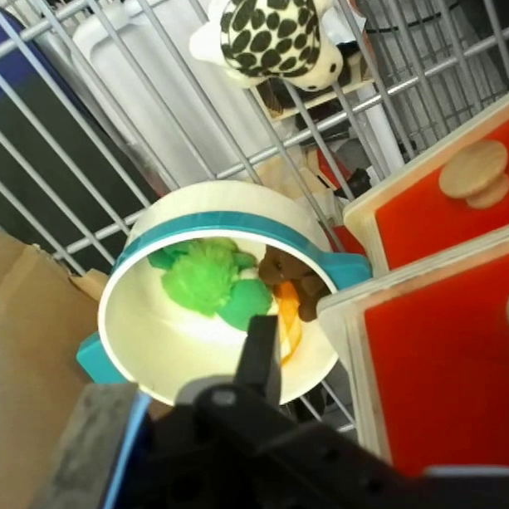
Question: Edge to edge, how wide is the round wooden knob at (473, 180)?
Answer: 3.1 cm

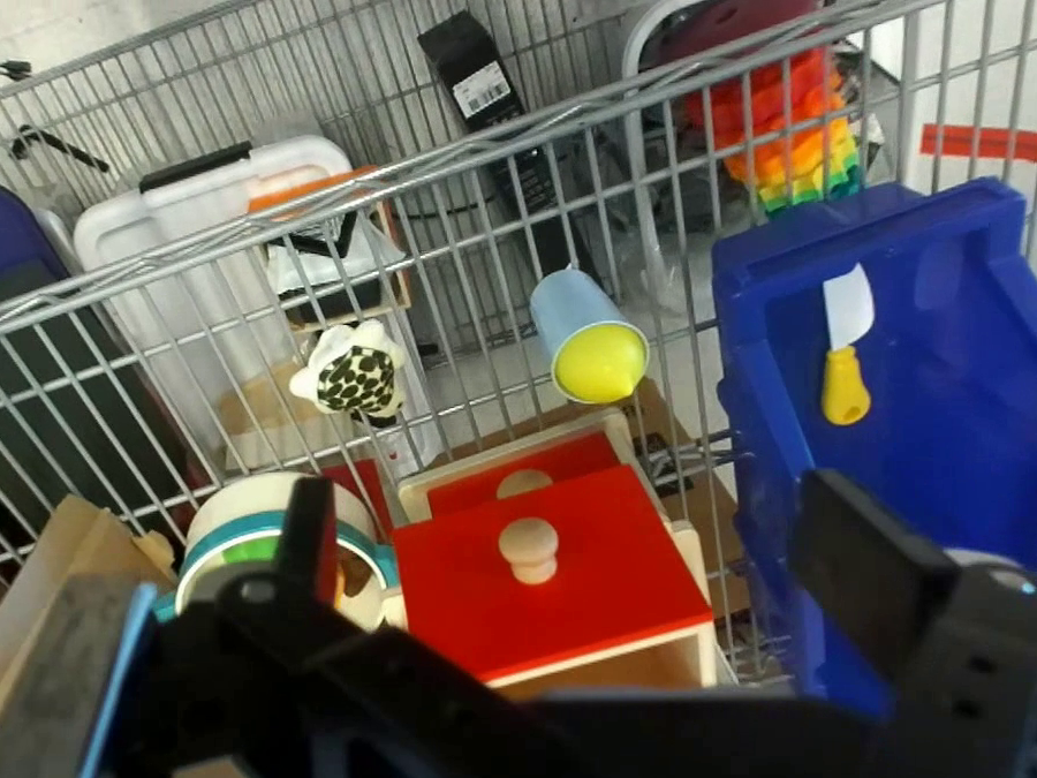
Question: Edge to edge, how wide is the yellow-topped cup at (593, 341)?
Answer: 4.1 cm

